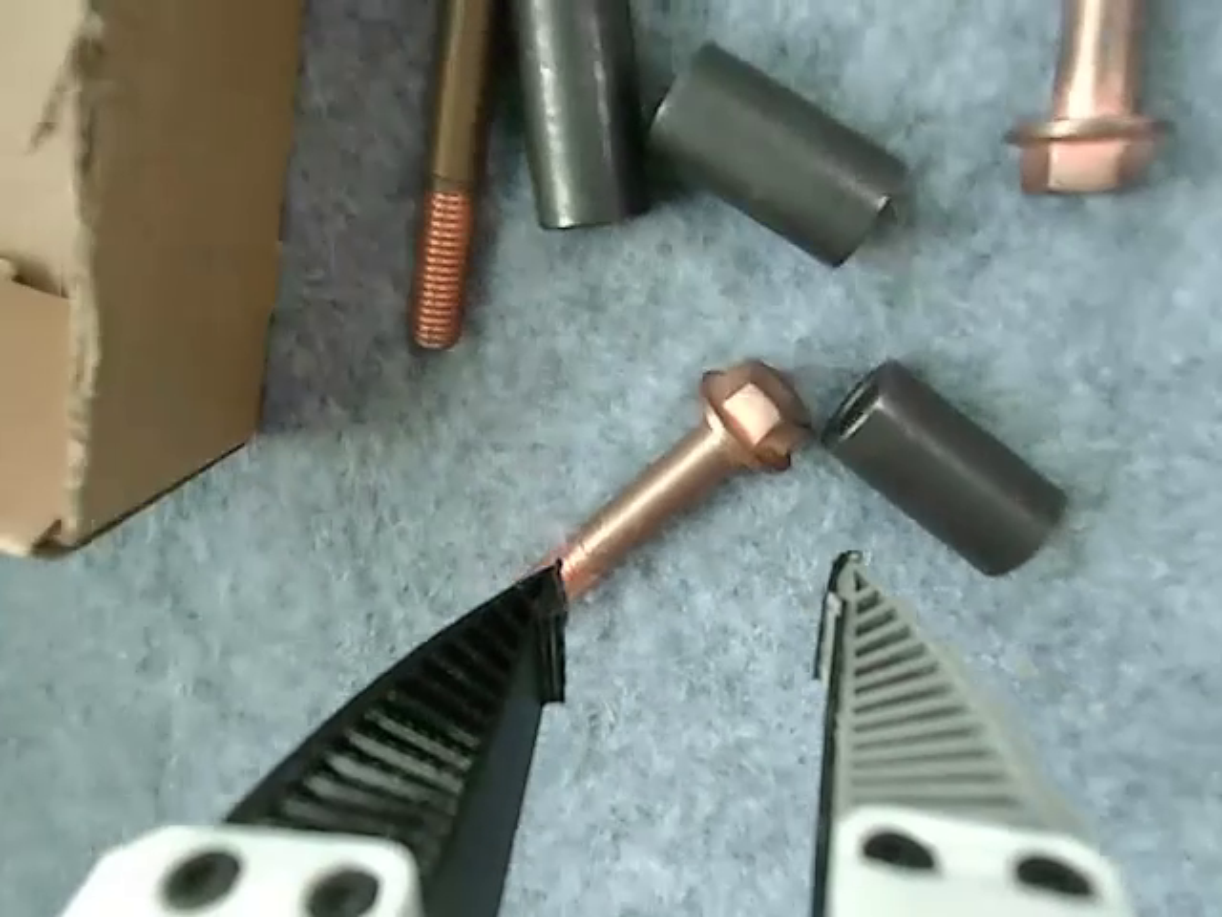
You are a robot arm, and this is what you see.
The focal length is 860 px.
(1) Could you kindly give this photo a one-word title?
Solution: Hardware
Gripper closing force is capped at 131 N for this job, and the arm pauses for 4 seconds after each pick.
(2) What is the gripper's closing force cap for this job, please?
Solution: 131 N
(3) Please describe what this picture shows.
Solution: A two-fingered gripper reaches over a blue-grey fabric surface where copper-coloured bolts and dark cylindrical sleeves lie beside a cardboard box.
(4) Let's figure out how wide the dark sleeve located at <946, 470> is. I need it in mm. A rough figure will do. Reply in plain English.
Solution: Looks like 17 mm.
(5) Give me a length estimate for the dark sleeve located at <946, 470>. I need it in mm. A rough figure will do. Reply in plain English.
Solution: I'd guess 37 mm.
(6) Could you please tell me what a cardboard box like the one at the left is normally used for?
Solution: Storing or shipping items
